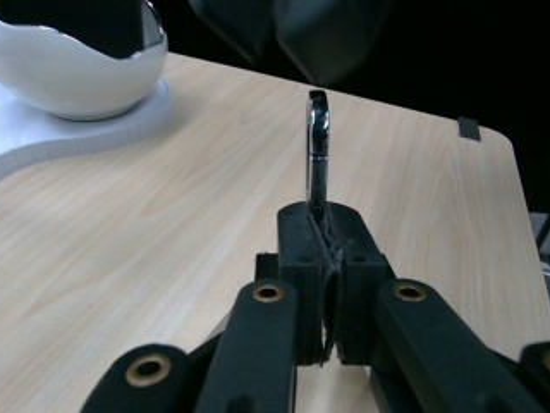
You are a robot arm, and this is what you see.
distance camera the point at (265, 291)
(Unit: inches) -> The distance between the lens and the point at (265, 291) is 2.9 inches.
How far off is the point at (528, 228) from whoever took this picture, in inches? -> Relative to the camera, the point at (528, 228) sits at a depth of 10.5 inches.
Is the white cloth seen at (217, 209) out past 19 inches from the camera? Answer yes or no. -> No white cloth in view, so I can't say.
